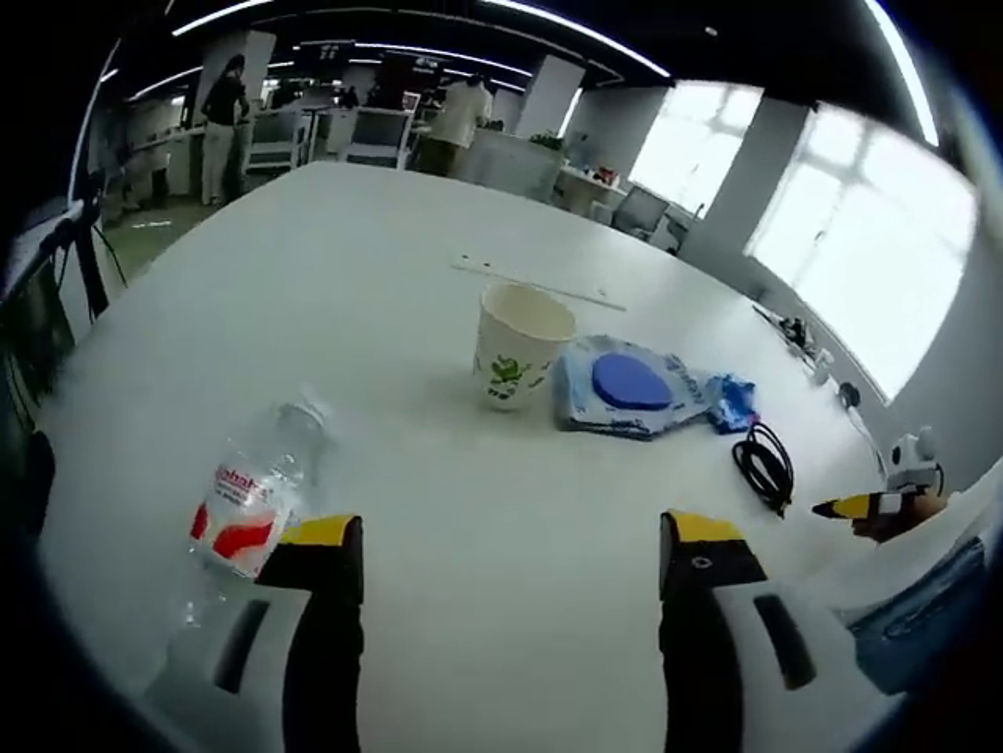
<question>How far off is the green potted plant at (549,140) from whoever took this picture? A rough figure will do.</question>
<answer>Around 2923 mm.</answer>
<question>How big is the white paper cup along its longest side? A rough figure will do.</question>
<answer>I'd put the white paper cup at 93 mm.</answer>
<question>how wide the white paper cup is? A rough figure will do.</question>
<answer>Around 56 mm across.</answer>
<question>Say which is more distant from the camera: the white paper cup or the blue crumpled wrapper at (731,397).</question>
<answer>It would be the blue crumpled wrapper.</answer>
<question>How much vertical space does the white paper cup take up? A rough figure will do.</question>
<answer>Its top is 80 mm up.</answer>
